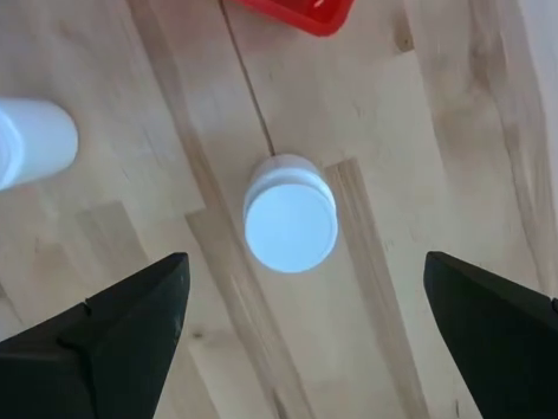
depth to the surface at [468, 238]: 8.7 inches
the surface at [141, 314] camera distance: 2.9 inches
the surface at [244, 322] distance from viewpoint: 9.2 inches
